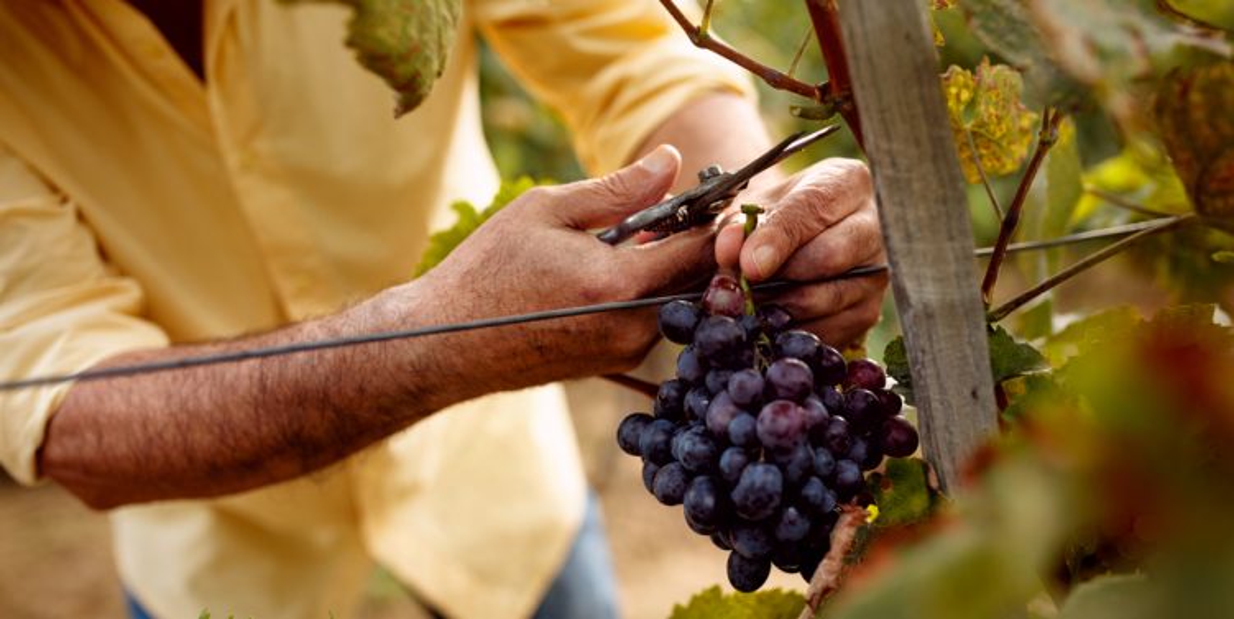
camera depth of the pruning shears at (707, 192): 808 millimeters
